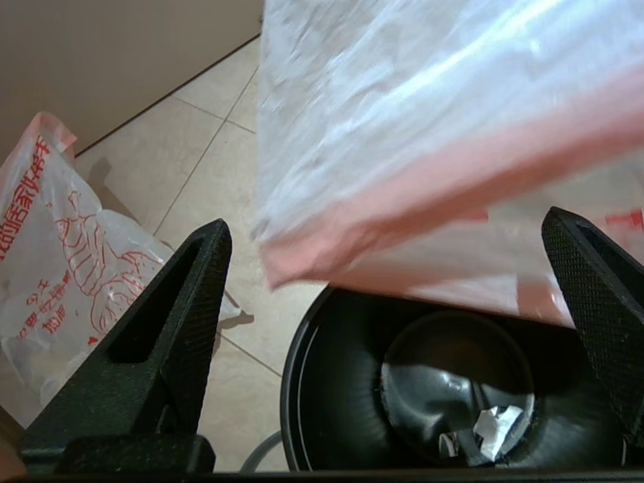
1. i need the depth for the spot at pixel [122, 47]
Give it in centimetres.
77.3
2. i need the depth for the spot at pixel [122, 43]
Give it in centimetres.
76.7
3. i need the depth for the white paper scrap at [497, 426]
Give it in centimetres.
48.4
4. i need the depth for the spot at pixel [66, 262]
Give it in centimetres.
68.6
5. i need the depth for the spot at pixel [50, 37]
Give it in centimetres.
70.3
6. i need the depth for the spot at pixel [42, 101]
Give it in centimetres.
78.3
